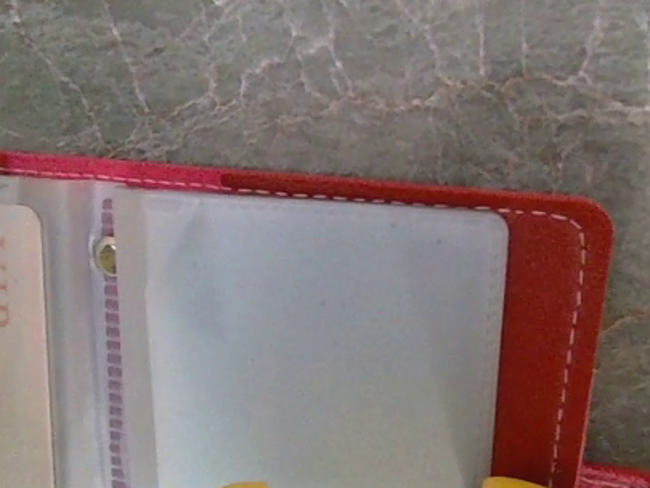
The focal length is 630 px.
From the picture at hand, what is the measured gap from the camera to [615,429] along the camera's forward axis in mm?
92

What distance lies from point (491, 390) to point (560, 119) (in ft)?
0.13

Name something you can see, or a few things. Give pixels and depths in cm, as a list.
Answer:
- pale panel (334, 374): 9.6 cm

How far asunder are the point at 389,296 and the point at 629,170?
0.04 m

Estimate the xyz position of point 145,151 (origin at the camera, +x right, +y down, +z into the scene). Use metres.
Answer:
(-0.030, -0.015, 0.107)

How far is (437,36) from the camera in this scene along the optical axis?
0.296 feet

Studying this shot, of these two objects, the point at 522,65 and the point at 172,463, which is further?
the point at 172,463

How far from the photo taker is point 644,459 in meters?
0.09

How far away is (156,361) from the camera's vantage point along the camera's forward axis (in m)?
0.11

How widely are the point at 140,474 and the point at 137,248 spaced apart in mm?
41

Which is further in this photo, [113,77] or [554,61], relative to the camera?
[113,77]

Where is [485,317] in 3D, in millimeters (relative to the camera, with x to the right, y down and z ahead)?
(23, 10, 88)

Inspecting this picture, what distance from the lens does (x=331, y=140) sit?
98mm

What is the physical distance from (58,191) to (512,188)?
7.3 centimetres

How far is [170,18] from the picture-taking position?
10.2 cm

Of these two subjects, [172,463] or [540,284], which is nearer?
[540,284]

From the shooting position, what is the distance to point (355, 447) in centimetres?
9.7

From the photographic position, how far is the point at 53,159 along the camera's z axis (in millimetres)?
110
